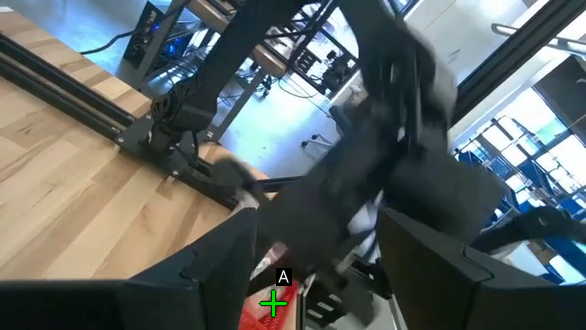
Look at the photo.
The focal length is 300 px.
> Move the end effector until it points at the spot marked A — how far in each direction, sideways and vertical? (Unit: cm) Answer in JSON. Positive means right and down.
{"right_cm": -4.3, "down_cm": 29.0}
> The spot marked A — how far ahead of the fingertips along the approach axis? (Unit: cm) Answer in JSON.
{"value_cm": 25.5}
